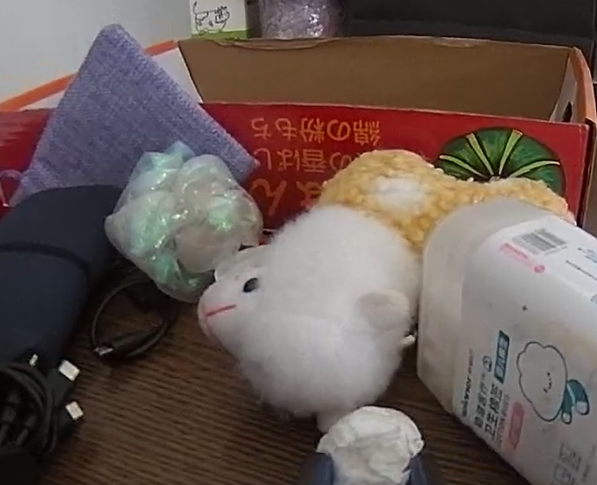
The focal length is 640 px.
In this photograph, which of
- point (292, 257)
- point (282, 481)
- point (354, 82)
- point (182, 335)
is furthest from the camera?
point (354, 82)

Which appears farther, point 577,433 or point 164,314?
point 164,314

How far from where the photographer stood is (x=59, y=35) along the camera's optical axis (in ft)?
3.357

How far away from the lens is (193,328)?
0.254 m

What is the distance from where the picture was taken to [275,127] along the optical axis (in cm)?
28.4

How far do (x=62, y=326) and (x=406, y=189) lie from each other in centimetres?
13.8

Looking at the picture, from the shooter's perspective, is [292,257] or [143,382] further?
[143,382]

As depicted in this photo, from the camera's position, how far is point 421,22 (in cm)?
63.9

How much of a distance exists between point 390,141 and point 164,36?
2.484ft

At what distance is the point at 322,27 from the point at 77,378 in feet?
1.903

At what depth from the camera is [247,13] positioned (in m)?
0.757

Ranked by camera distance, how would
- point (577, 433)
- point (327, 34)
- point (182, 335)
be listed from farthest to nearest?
point (327, 34), point (182, 335), point (577, 433)

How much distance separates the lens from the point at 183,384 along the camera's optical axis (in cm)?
22.3

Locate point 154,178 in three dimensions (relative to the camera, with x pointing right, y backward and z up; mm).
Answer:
(-59, -260, 27)

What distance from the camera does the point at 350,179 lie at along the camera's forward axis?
232 millimetres

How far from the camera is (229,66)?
1.735 ft

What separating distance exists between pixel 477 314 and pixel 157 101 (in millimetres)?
187

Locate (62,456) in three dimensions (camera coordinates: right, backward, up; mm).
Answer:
(-79, -192, -67)

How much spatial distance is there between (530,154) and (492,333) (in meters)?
0.121

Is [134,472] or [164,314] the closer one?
[134,472]

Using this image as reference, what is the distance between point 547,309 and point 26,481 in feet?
0.506

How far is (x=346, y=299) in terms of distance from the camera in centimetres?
18.1

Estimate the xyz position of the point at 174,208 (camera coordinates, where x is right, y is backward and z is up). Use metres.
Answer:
(-0.049, -0.252, 0.014)
